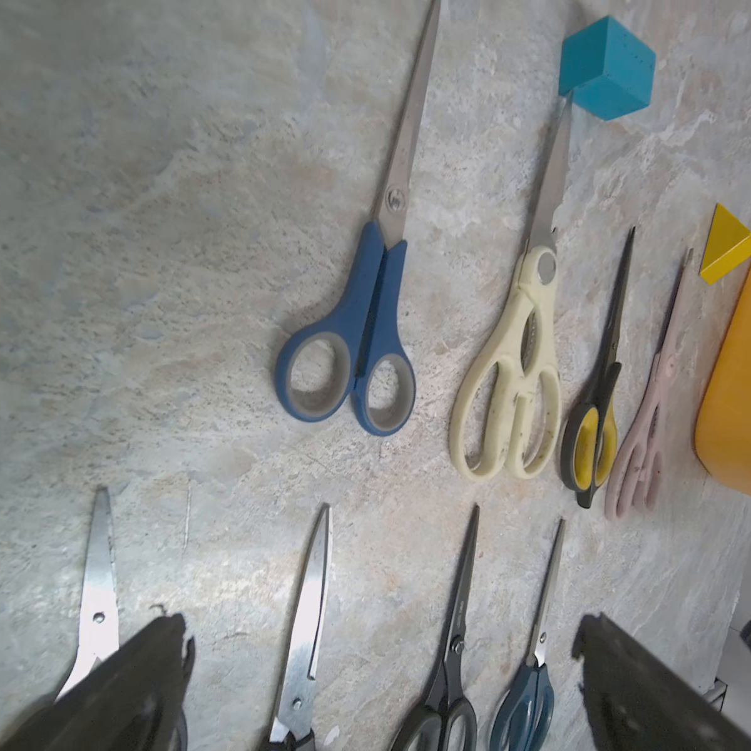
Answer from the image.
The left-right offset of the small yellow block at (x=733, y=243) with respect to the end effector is 28.6 cm to the right.
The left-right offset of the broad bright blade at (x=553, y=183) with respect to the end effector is 8.9 cm to the right.
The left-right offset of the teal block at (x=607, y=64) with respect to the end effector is 10.9 cm to the right.
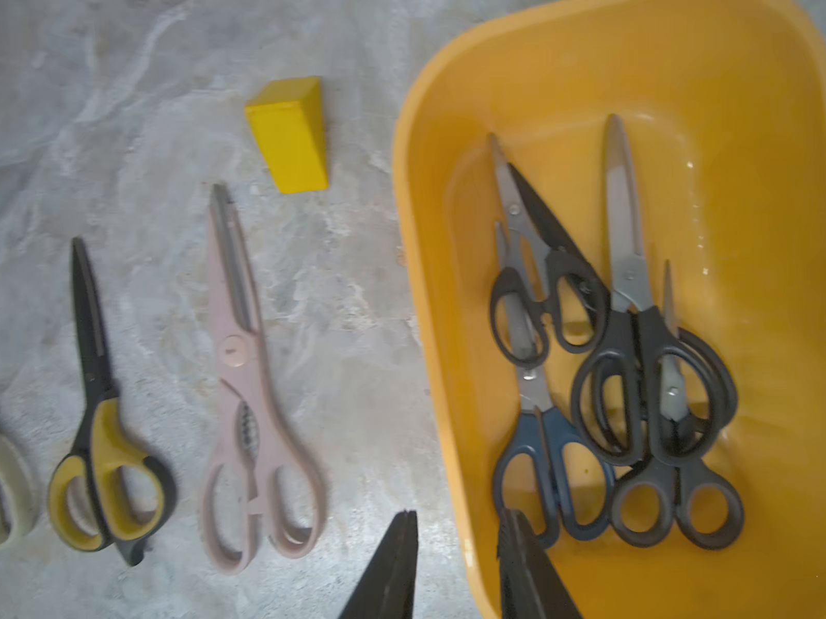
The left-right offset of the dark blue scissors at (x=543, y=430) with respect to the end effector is 4.5 cm to the right.
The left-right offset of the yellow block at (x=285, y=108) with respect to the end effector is 9.2 cm to the left.
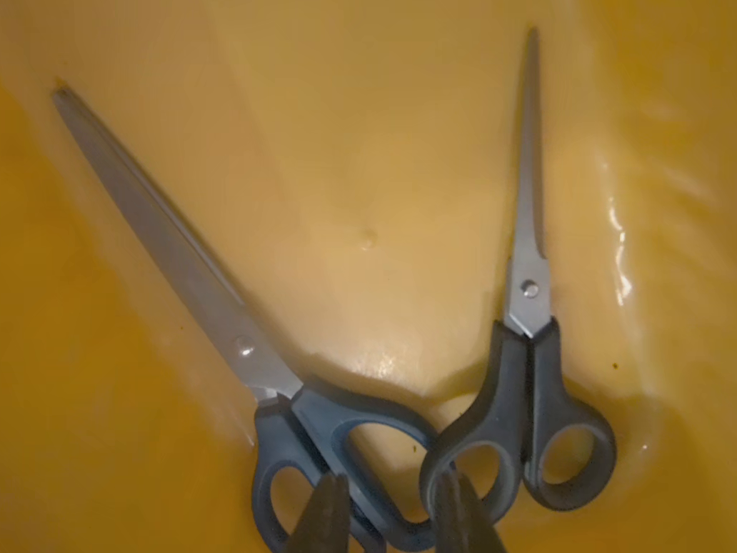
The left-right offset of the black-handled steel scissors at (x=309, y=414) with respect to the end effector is 2.8 cm to the left.
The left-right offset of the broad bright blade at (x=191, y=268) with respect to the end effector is 6.1 cm to the left.
